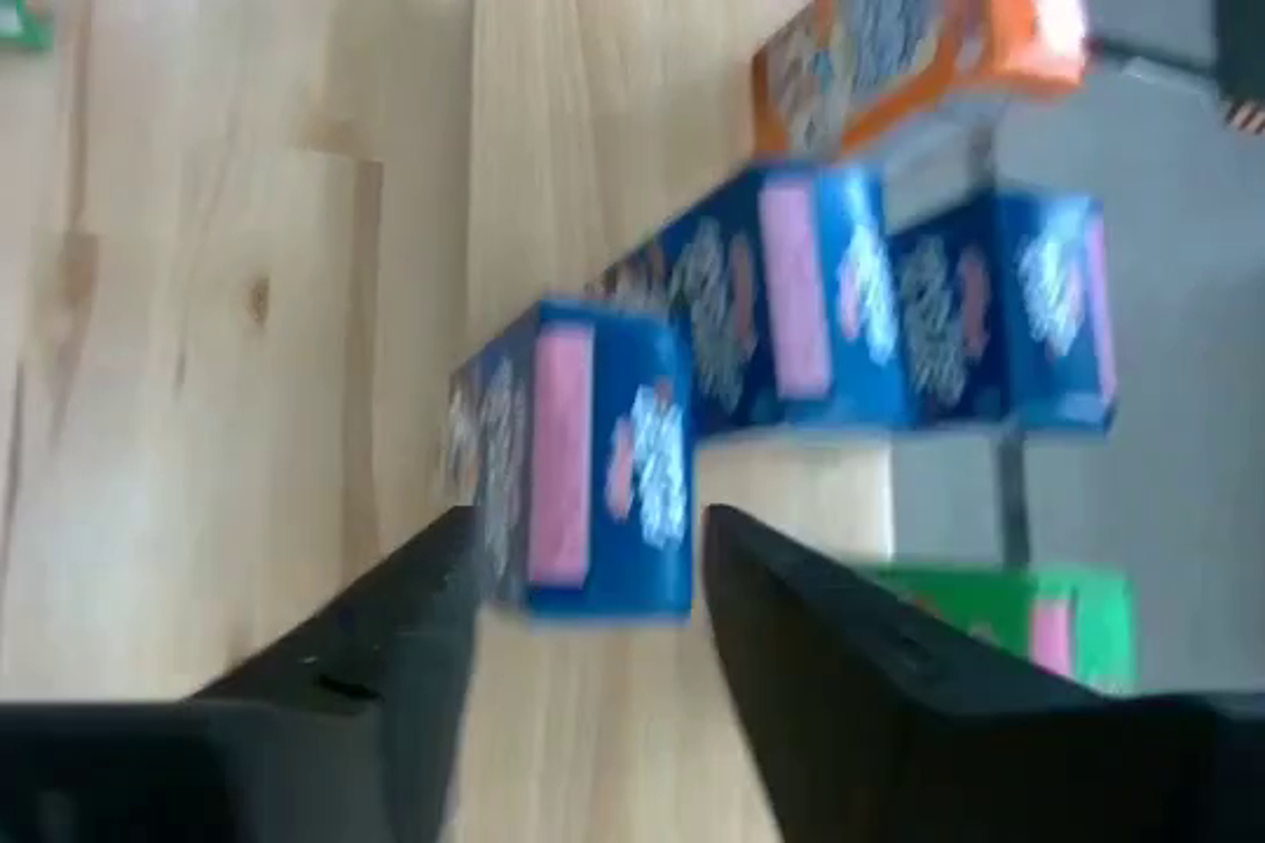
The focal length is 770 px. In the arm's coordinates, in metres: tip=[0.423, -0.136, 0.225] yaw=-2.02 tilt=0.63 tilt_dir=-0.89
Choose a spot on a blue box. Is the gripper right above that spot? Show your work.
Blue box: at (577, 457)
Where the gripper would land: (501, 558)
Error right in the picture ≈ 0.014 m
Error up in the picture ≈ 0.021 m
Picture right, in the arm's axes = (cos(yaw), sin(yaw)) = (cos(-2.02), sin(-2.02)) = (-0.434, -0.901)
Picture up, in the arm's axes = (-sin(yaw), cos(yaw)) = (0.901, -0.434)
Move = error right × picture right + error up × picture up = 0.014 × (-0.434, -0.901) + 0.021 × (0.901, -0.434) = (0.013, -0.022) m
Target = tip + move = (0.423, -0.136) + (0.013, -0.022) = (0.436, -0.158) m
Length of the move = √(0.013² + (-0.022)²) = 0.026 m
Lined up (within 0.02 m)? 0.026 ≥ 0.02, so no
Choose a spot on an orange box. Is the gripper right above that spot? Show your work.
Orange box: at (917, 57)
Where the gripper would land: (501, 558)
Error right in the picture ≈ 0.149 m
Error up in the picture ≈ 0.170 m
Picture right, in the arm's axes = (cos(yaw), sin(yaw)) = (cos(-2.02), sin(-2.02)) = (-0.434, -0.901)
Picture up, in the arm's axes = (-sin(yaw), cos(yaw)) = (0.901, -0.434)
Move = error right × picture right + error up × picture up = 0.149 × (-0.434, -0.901) + 0.170 × (0.901, -0.434) = (0.089, -0.208) m
Target = tip + move = (0.423, -0.136) + (0.089, -0.208) = (0.512, -0.344) m
Length of the move = √(0.089² + (-0.208)²) = 0.226 m
Lined up (within 0.02 m)? 0.226 ≥ 0.02, so no
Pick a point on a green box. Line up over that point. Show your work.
Green box: at (1010, 621)
Where the gripper would land: (501, 558)
Error right in the picture ≈ 0.149 m
Error up in the picture ≈ -0.017 m
Picture right, in the arm's axes = (cos(yaw), sin(yaw)) = (cos(-2.02), sin(-2.02)) = (-0.434, -0.901)
Picture up, in the arm's axes = (-sin(yaw), cos(yaw)) = (0.901, -0.434)
Move = error right × picture right + error up × picture up = 0.149 × (-0.434, -0.901) + (-0.017) × (0.901, -0.434) = (-0.080, -0.127) m
Target = tip + move = (0.423, -0.136) + (-0.080, -0.127) = (0.343, -0.263) m
Length of the move = √((-0.080)² + (-0.127)²) = 0.150 m
Lined up before moving (within 0.02 m)? 0.150 ≥ 0.02, so no
